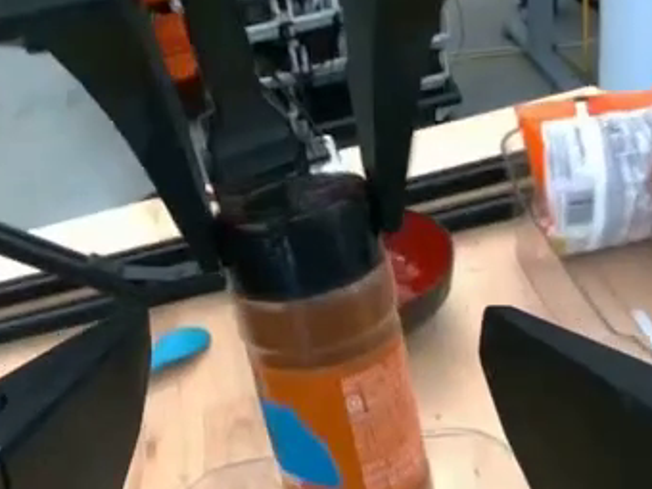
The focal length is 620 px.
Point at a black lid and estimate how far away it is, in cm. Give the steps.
Pixel: (300, 248)
Edge pixels: (222, 256), (370, 220)
Apparent size = √((370 - 222)² + (256 - 220)²) = 152 px
Physical size ≈ 3.7 cm
Distance from the camera = focal length · physical size / apparent size = 620 · 3.7 / 152 = 15.1 cm
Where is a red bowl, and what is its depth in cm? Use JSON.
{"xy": [419, 242], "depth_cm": 48.2}
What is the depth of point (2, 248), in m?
0.528
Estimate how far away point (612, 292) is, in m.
0.462
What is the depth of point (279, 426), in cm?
16.5
